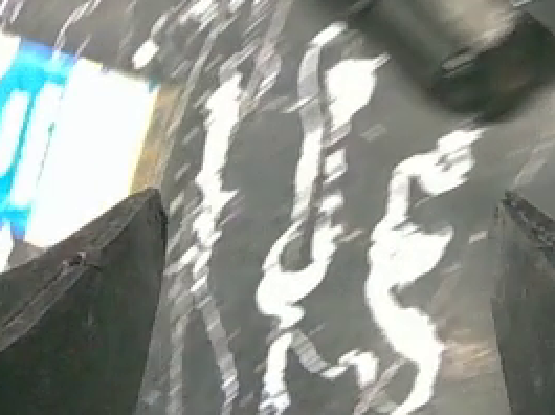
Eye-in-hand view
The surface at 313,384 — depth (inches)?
11.8 in
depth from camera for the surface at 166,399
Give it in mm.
319 mm
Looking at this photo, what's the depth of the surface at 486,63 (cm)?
24.1 cm
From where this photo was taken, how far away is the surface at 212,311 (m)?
0.310 m
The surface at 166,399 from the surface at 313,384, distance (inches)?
2.3 in
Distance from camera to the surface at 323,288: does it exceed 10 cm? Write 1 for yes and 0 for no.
1
